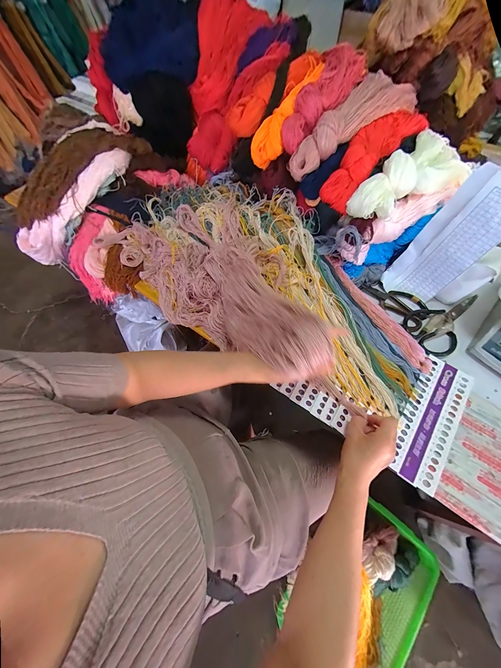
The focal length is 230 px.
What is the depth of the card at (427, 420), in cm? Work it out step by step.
Edges: (449, 365), (408, 483)
Physical span ≈ 22.8 cm
Apparent span = √((449 − 408)² + (483 − 365)²) = 125 px
Distance from the camera = focal length × physical span / apparent span = 230 × 22.8 / 125 = 42.0 cm
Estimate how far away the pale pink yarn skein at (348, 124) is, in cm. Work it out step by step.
Edges: (287, 165), (414, 87)
Physical span ≈ 33.1 cm
Apparent span = √((414 − 287)² + (165 − 87)²) = 149 px
Distance from the camera = focal length × physical span / apparent span = 230 × 33.1 / 149 = 51.1 cm
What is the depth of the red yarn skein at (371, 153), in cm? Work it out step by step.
Edges: (415, 110), (326, 204)
Physical span ≈ 28.4 cm
Apparent span = √((415 − 326)² + (204 − 110)²) = 129 px
Distance from the camera = focal length × physical span / apparent span = 230 × 28.4 / 129 = 50.6 cm
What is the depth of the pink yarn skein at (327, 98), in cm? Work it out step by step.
Edges: (363, 53), (282, 145)
Physical span ≈ 25.9 cm
Apparent span = √((363 − 282)² + (145 − 53)²) = 123 px
Distance from the camera = focal length × physical span / apparent span = 230 × 25.9 / 123 = 48.4 cm
